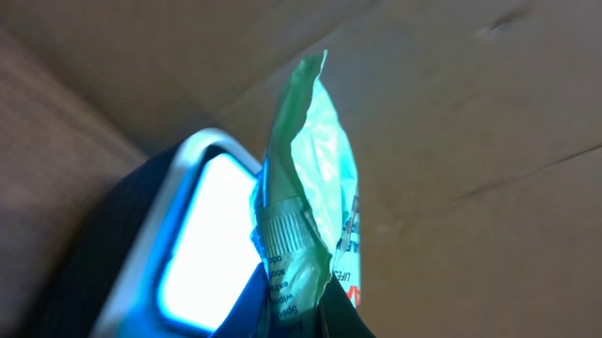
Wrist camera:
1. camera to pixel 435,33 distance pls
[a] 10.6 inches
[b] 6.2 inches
b
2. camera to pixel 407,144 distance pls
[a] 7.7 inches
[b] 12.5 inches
a
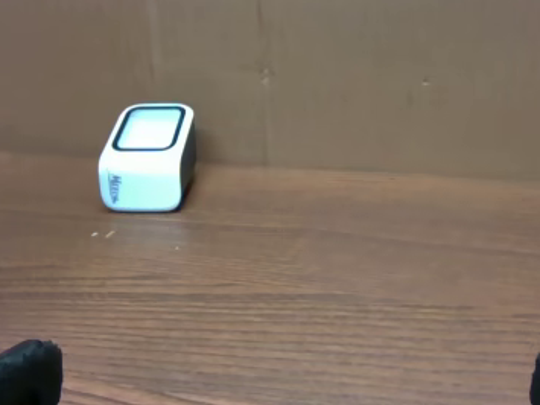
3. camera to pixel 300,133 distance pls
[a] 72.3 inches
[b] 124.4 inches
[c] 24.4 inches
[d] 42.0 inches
c
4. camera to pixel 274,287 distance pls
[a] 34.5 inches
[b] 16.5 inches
b
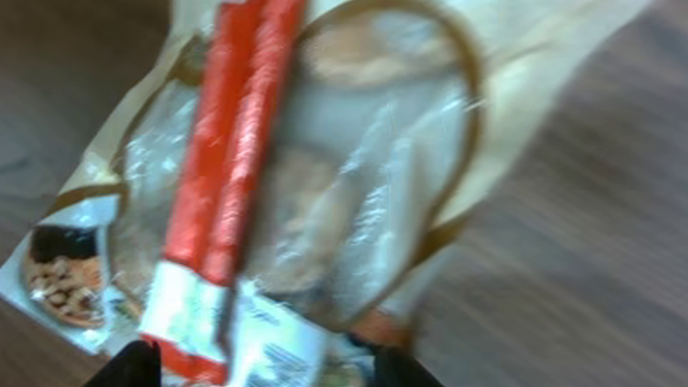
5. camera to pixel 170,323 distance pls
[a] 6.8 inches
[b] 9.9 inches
a
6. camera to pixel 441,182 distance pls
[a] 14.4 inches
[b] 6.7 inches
b
